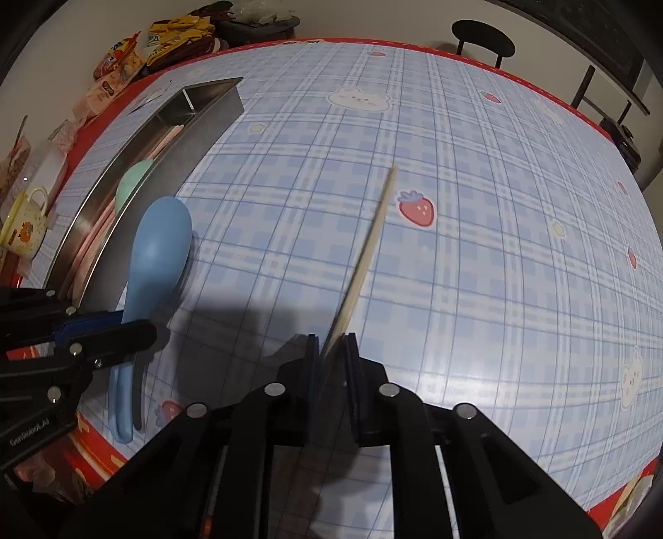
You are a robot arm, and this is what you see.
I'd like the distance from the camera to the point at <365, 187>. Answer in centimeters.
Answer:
16.9 cm
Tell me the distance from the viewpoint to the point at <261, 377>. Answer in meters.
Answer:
0.127 m
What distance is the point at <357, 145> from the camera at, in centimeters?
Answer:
18.6 cm
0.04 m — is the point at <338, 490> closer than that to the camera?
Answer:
no
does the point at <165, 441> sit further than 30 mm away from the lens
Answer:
yes
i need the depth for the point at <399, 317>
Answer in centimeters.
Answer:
13.5 cm
